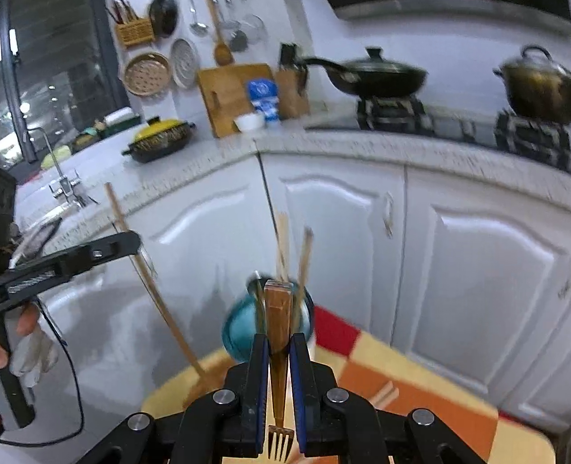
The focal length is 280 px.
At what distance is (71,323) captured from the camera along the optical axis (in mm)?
497

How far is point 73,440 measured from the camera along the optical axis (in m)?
0.477

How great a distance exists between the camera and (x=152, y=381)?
694 millimetres

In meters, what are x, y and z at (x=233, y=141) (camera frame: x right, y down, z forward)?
(-0.160, -0.289, 0.826)

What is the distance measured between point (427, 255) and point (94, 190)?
40.45 inches

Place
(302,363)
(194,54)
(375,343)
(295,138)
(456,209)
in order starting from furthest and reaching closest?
(194,54) → (295,138) → (456,209) → (375,343) → (302,363)

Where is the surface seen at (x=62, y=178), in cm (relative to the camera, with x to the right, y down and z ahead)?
(-77.0, -22.2, 72.6)

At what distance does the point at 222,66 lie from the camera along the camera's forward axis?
3.120 ft

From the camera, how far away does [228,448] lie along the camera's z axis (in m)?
0.056

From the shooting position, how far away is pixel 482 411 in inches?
9.86

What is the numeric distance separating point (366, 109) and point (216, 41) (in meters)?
0.652

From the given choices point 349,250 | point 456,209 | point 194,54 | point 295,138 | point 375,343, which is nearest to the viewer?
point 375,343

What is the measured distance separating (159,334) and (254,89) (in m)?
0.926

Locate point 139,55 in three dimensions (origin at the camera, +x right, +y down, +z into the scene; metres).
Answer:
(-0.585, -0.772, 0.868)

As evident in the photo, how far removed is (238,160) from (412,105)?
549mm

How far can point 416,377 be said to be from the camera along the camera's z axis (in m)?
0.334

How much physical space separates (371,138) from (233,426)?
57.2 cm

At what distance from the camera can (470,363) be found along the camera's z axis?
1.939 feet

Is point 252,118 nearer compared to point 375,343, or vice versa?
point 375,343

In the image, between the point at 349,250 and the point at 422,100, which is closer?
the point at 349,250

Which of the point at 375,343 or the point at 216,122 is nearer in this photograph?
the point at 375,343

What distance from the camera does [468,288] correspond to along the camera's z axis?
52.8 centimetres

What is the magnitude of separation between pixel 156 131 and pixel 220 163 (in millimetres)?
376
